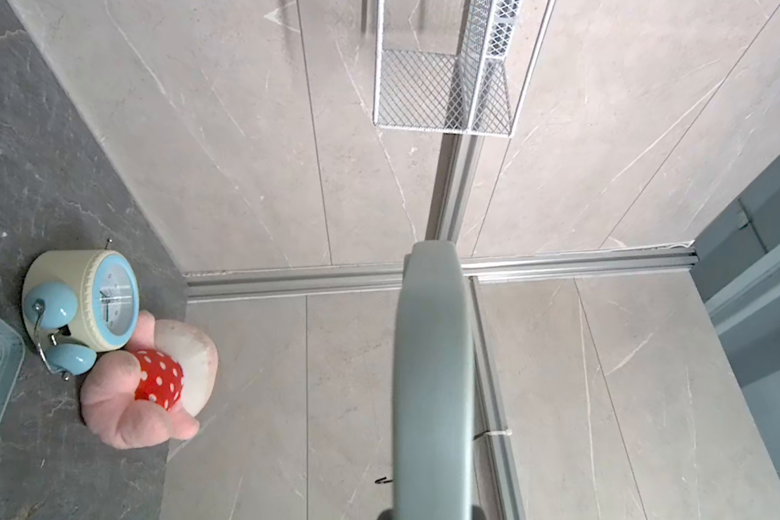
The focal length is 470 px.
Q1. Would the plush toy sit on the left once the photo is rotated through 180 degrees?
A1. no

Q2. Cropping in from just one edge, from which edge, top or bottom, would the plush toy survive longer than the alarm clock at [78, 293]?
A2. top

